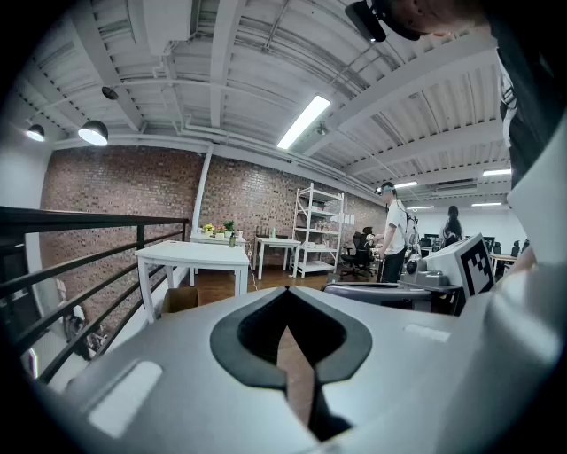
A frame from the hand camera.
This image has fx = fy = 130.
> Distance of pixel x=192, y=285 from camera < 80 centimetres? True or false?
False
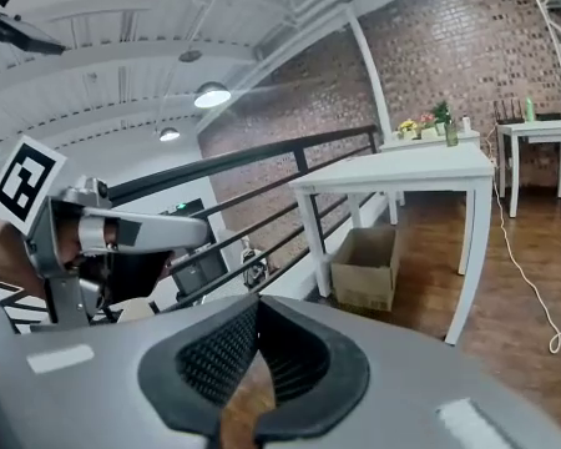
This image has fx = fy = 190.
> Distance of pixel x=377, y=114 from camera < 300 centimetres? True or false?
True
